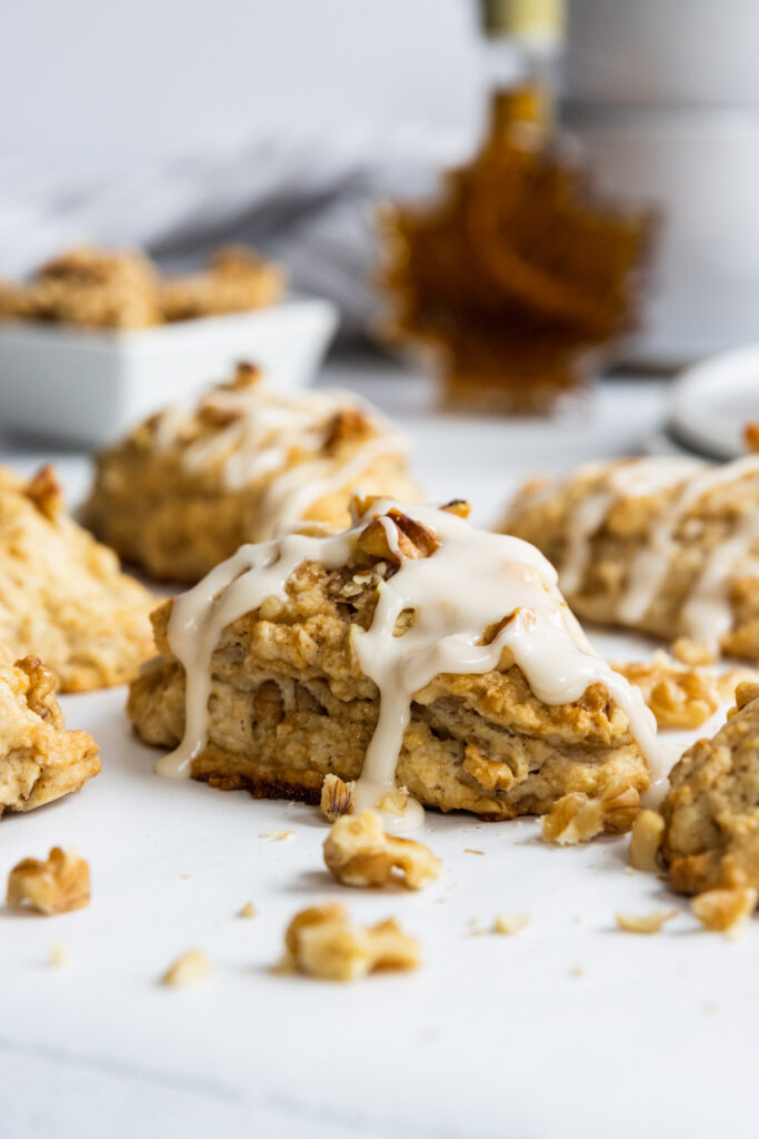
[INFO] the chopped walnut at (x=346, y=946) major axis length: 0.022 meters
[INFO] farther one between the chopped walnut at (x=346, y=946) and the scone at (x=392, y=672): the scone
